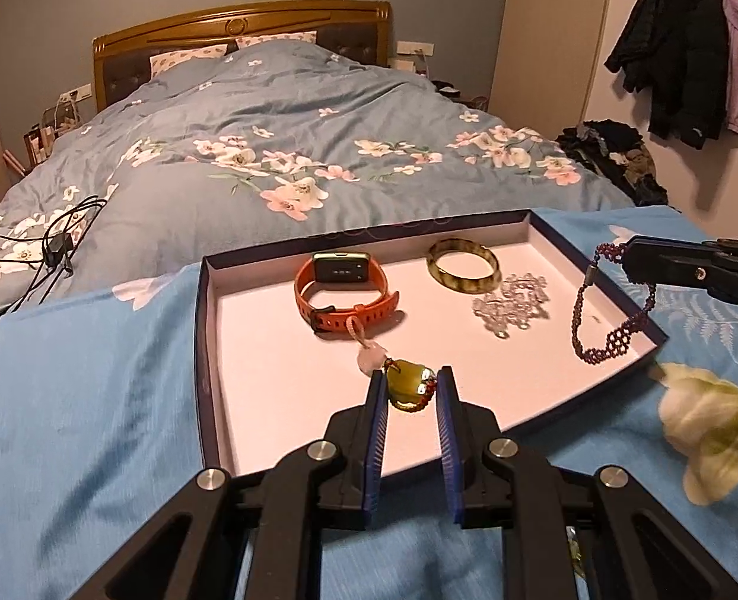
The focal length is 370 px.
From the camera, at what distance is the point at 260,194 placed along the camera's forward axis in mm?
506

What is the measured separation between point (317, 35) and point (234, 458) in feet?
7.111

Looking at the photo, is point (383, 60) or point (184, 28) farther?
point (383, 60)

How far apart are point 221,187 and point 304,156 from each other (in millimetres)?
316

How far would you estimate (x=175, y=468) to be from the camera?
16.1 centimetres

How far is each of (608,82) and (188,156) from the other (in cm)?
195.1

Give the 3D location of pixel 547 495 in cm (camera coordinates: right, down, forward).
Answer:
(3.5, 4.0, 6.0)

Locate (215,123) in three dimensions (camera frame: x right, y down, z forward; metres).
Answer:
(-0.385, -0.419, 0.756)

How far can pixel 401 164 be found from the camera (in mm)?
741

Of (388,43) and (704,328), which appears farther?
(388,43)

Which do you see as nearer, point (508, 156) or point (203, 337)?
point (203, 337)

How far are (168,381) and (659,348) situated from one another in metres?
0.328

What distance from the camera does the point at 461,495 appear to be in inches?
2.75

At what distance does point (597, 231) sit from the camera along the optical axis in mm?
359

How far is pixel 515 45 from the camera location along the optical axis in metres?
1.882

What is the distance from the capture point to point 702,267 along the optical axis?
0.107 meters

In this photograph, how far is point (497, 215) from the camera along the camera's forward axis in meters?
0.317

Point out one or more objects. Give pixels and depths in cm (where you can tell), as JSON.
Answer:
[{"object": "shallow tray", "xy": [210, 355], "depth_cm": 21.0}, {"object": "amber bangle", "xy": [464, 264]}, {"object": "clear bead bracelet", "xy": [510, 305]}, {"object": "yellow-green pendant", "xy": [409, 394], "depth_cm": 12.3}, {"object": "orange watch", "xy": [347, 290], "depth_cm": 27.3}, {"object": "floral duvet", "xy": [288, 142], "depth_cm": 79.8}]
